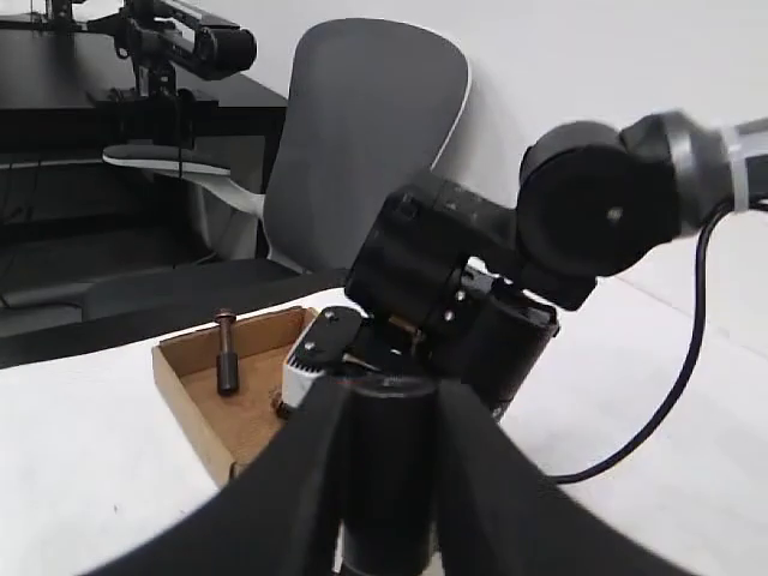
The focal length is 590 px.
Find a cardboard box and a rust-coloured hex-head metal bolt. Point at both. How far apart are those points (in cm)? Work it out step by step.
Cardboard box: pixel (228, 431), depth ≈ 47.2 cm
Rust-coloured hex-head metal bolt: pixel (228, 377), depth ≈ 50.2 cm
Difference across the image ≈ 3.8 cm
Depth difference = 50.2 − 47.2 = 3.0 cm
Distance = √(difference across the image² + depth difference²) = √(3.8² + 3.0²) = 4.8 cm
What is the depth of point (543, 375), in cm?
61.3
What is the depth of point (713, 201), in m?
0.275
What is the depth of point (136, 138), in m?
1.248
